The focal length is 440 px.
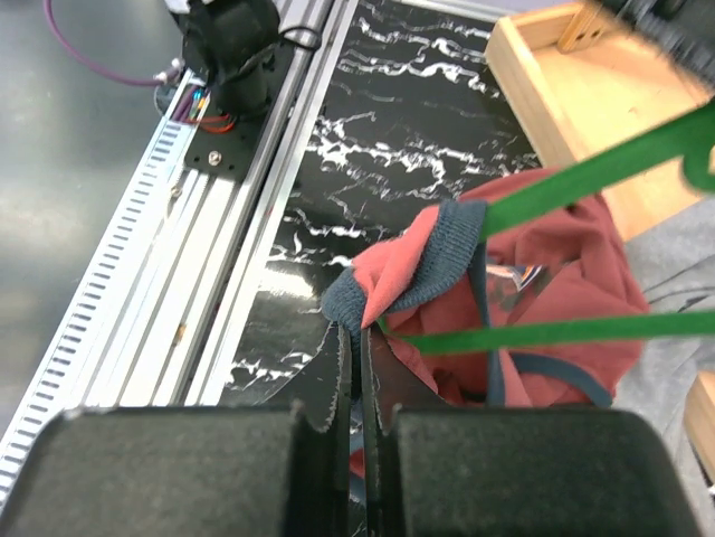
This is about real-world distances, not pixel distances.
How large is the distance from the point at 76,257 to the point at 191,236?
117 millimetres

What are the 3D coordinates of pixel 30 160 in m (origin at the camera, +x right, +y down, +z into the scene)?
(-0.367, -0.125, 0.479)

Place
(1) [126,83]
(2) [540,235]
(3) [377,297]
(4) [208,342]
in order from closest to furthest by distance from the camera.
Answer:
(3) [377,297] → (2) [540,235] → (4) [208,342] → (1) [126,83]

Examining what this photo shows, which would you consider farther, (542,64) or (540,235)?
(542,64)

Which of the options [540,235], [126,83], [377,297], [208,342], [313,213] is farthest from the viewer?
[126,83]

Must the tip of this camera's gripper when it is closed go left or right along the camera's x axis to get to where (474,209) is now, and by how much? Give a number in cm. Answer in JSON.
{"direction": "right", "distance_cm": 3.8}

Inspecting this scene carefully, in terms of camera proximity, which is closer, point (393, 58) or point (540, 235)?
point (540, 235)

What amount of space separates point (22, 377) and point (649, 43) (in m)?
0.511

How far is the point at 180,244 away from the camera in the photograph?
1.487 ft

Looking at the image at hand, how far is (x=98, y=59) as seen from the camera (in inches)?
20.83

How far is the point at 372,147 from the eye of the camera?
0.501 metres

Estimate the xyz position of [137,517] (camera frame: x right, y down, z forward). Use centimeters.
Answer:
(-1.5, 1.6, 2.9)

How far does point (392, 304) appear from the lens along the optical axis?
138mm

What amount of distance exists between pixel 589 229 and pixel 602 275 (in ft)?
0.130

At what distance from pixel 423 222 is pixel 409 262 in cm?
1.7

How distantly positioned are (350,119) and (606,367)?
37.0 cm

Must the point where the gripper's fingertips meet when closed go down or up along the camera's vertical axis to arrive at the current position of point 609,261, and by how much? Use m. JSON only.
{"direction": "up", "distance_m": 0.029}

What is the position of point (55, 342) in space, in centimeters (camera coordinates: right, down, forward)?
(-29.4, 6.7, 41.5)

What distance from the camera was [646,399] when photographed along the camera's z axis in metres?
0.380

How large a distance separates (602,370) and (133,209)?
48.1 centimetres

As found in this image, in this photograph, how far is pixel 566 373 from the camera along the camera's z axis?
1.179 feet

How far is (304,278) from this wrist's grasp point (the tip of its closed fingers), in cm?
30.3

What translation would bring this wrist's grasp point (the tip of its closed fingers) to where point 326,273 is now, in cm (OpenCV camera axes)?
(-3.4, -1.9, 29.9)

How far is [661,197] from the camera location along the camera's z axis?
484 mm

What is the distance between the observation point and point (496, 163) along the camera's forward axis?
0.499 metres

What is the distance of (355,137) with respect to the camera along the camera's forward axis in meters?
0.505

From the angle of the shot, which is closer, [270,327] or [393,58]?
[270,327]
